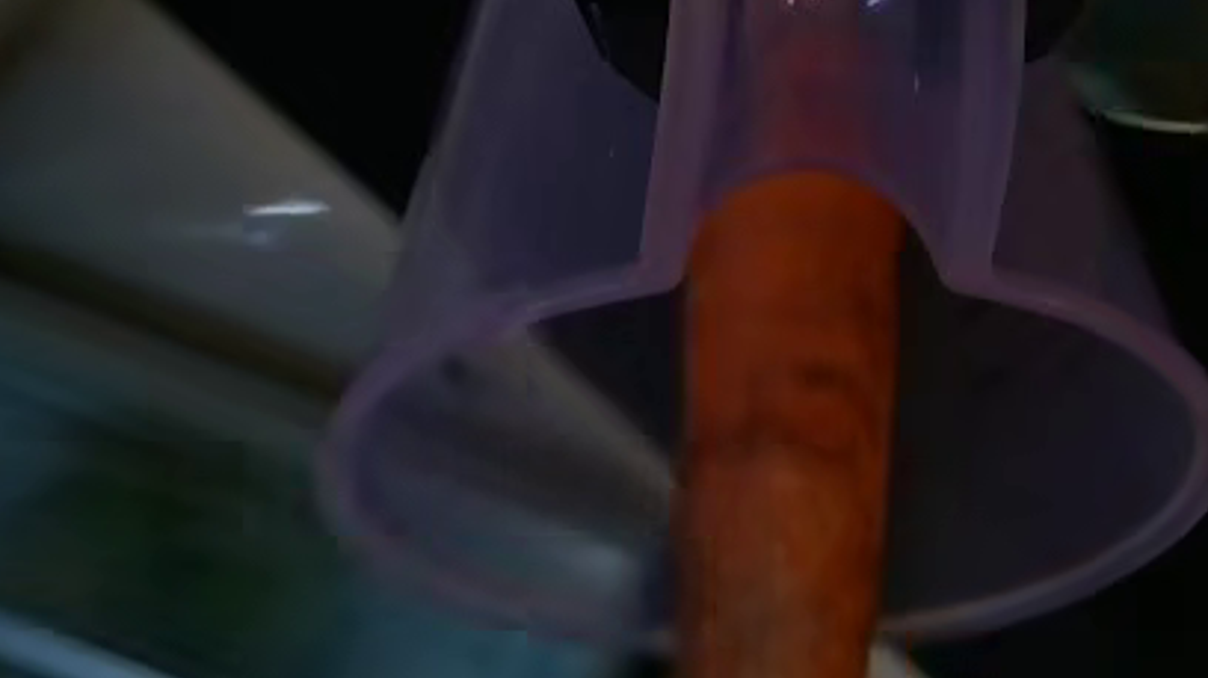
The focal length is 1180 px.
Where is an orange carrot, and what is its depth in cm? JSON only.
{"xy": [774, 498], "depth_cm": 9.2}
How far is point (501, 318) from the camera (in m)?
0.090
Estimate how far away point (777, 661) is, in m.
0.091
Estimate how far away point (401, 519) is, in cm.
13.3
